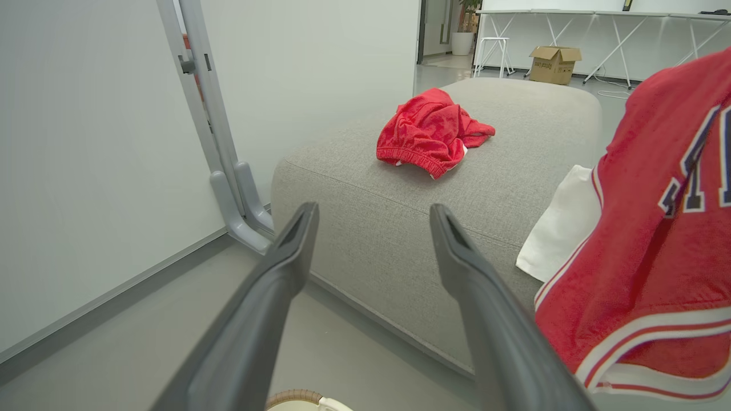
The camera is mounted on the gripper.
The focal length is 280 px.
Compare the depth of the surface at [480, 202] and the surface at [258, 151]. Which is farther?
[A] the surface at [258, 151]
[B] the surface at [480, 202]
A
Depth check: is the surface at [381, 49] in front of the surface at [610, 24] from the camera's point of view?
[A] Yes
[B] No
A
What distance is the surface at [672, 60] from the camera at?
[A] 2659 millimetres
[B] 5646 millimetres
A
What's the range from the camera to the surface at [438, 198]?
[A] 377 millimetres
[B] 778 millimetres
A
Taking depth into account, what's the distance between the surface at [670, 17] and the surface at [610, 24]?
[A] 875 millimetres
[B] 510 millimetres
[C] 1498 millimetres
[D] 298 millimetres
B
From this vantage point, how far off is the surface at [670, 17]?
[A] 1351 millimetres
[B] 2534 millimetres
B
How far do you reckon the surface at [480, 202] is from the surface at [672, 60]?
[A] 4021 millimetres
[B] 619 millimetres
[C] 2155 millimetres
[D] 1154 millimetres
A
